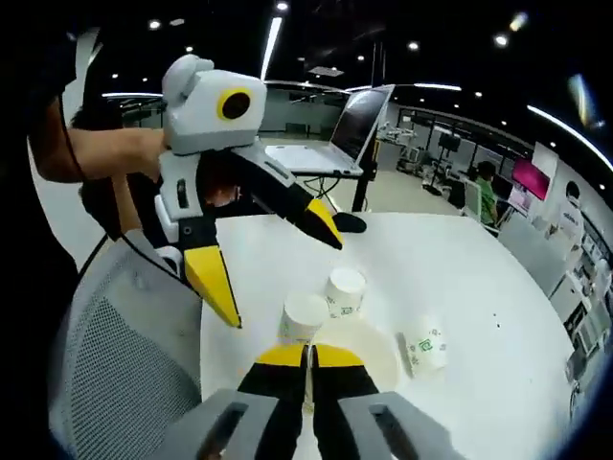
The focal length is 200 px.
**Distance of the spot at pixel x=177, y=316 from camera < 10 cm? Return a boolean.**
false

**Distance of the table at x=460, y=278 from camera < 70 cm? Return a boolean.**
true

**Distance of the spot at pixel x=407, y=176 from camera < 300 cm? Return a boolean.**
false

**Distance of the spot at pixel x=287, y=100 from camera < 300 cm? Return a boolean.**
false

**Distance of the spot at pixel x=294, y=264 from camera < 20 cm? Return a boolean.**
false

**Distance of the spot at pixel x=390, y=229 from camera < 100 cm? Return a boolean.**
true

